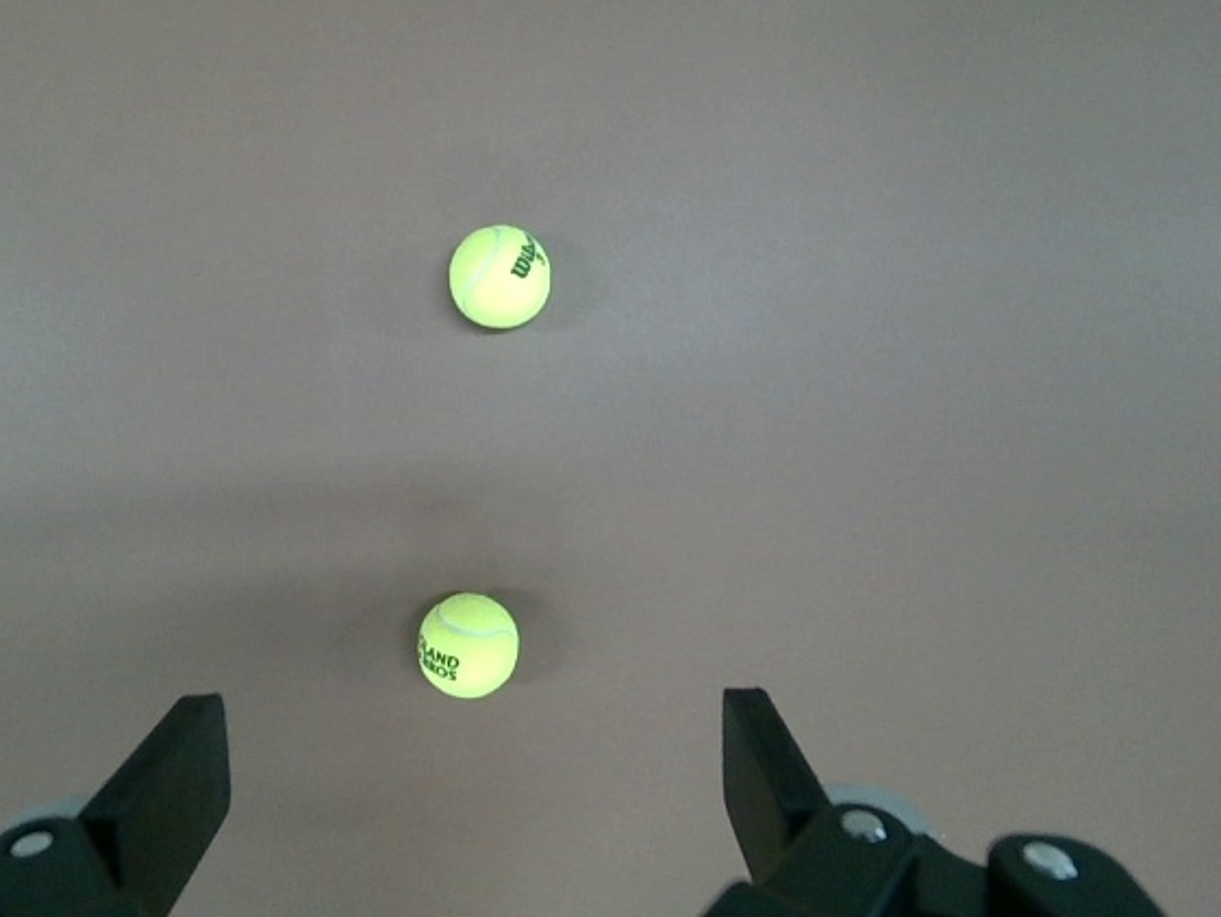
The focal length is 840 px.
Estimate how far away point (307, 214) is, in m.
0.591
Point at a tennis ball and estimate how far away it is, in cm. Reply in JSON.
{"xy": [470, 644], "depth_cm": 54.3}
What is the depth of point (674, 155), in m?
0.593
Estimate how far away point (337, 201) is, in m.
0.591
